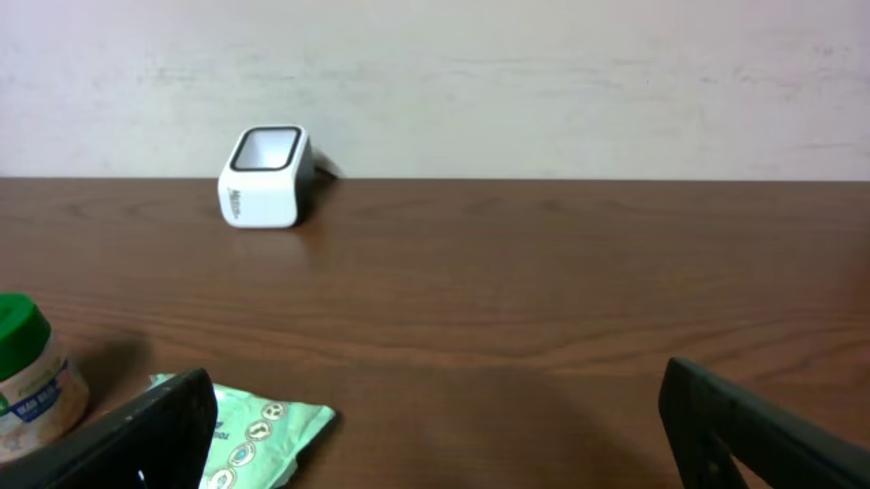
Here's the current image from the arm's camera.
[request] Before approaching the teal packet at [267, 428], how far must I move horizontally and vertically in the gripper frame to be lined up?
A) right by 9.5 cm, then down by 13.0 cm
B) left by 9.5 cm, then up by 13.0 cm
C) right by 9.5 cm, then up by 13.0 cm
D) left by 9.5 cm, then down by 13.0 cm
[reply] D) left by 9.5 cm, then down by 13.0 cm
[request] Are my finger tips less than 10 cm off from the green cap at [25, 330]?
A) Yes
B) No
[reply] B) No
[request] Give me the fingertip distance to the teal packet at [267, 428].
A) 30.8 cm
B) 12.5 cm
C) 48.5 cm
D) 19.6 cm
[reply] D) 19.6 cm
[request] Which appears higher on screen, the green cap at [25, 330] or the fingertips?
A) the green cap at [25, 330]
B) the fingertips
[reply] A) the green cap at [25, 330]
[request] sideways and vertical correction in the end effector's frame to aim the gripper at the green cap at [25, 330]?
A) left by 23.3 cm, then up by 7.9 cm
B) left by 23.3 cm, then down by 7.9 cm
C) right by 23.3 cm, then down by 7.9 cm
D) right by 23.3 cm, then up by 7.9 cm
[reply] B) left by 23.3 cm, then down by 7.9 cm
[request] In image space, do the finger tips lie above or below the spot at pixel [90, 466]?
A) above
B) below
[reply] A) above
